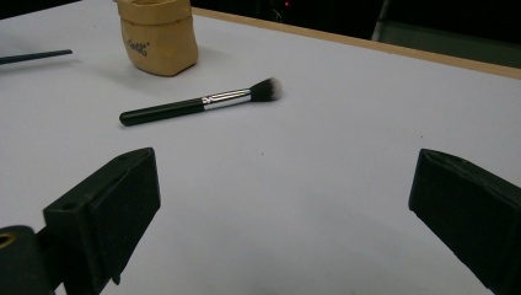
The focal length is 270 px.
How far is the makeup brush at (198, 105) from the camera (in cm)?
24.3
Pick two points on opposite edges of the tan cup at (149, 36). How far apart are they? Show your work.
Actual size ≈ 8.0 cm
Edges: (123, 41), (193, 30)
Size in pixels = √((193 − 123)² + (41 − 30)²) = 71 px
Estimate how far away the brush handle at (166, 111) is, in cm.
22.9
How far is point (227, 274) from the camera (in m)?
0.142
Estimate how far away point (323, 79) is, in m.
0.304
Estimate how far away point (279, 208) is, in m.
0.173
